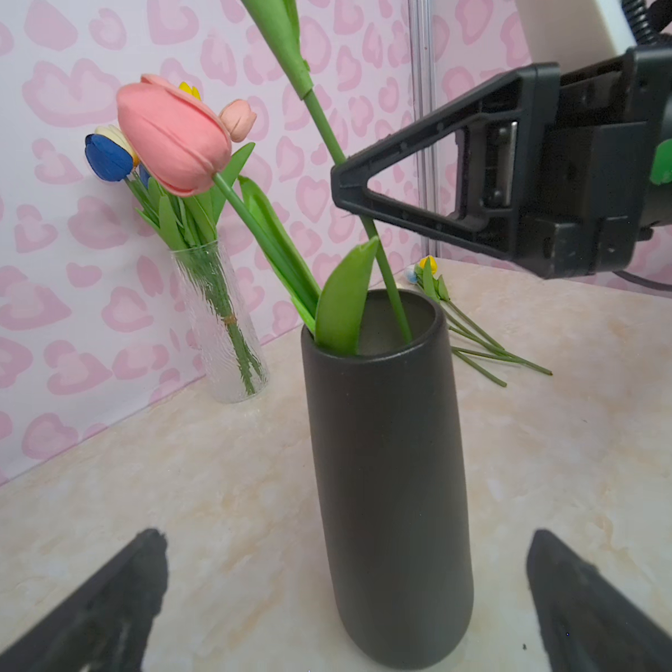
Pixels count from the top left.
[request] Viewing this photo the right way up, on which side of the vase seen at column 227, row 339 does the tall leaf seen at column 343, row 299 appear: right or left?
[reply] right
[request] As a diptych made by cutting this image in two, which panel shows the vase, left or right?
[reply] left
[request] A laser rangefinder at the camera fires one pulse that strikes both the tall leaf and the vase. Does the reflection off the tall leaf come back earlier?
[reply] yes
